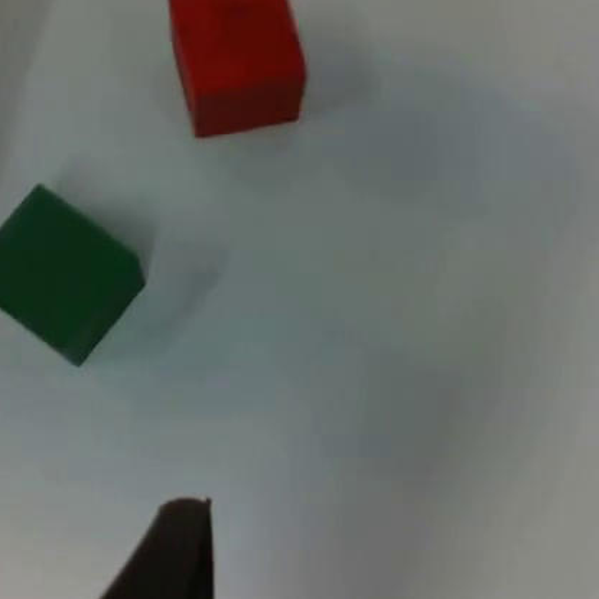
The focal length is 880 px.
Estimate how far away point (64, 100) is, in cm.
41.0
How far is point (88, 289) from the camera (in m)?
0.345
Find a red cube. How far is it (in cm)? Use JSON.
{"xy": [237, 49], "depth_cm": 36.6}
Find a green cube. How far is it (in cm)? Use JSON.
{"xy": [54, 273], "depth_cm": 34.5}
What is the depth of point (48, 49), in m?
0.415
